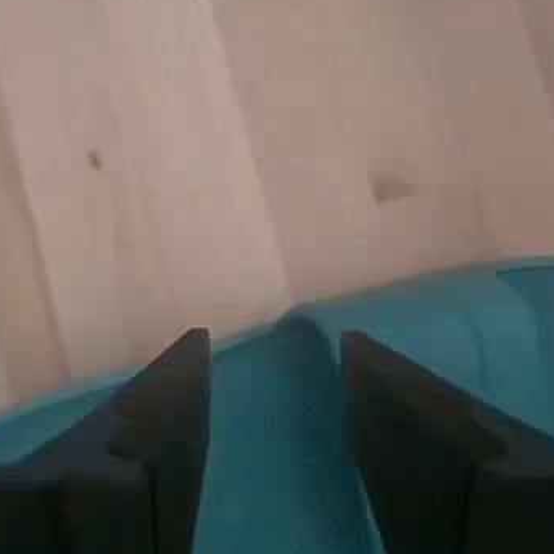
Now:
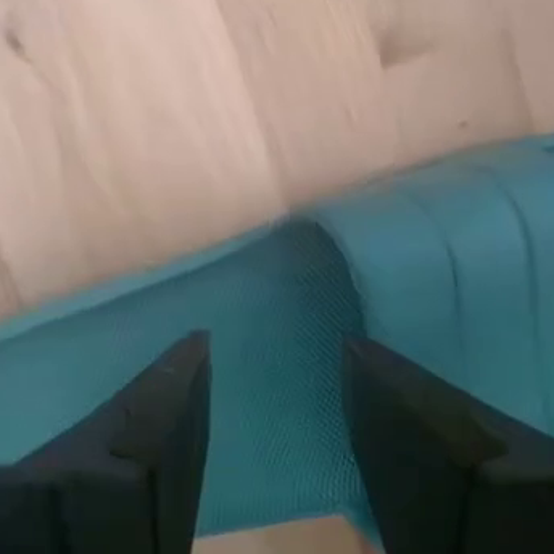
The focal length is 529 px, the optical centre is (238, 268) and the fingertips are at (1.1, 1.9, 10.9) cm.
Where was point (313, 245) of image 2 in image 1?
[309, 346]
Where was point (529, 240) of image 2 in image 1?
[480, 346]
